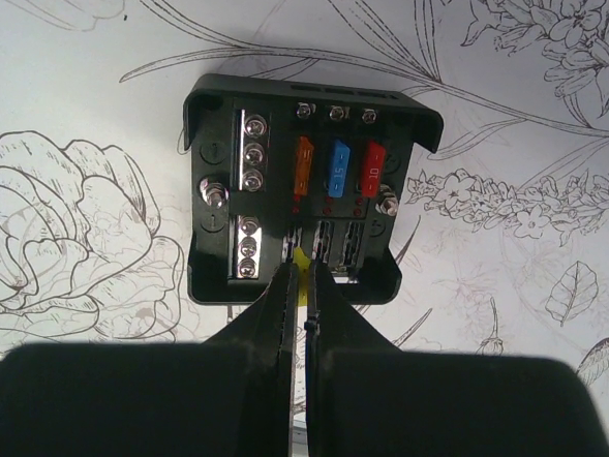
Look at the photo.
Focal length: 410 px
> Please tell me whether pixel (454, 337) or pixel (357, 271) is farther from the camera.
Pixel (454, 337).
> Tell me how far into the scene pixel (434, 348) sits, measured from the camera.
Approx. 9.8 inches.
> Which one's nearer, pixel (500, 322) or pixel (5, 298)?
Pixel (5, 298).
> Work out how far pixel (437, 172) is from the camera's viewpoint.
Approx. 7.4 inches.
